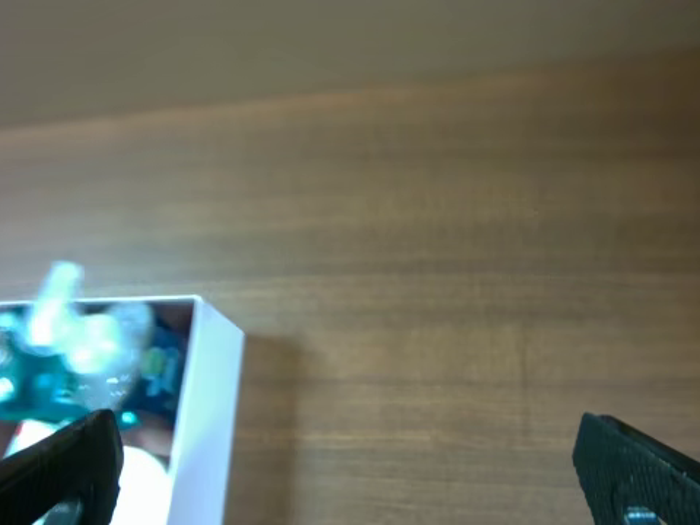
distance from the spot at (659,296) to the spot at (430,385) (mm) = 208
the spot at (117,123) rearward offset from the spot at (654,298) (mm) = 195
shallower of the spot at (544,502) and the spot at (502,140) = spot at (544,502)
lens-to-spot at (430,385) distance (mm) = 391
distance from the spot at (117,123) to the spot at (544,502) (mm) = 605
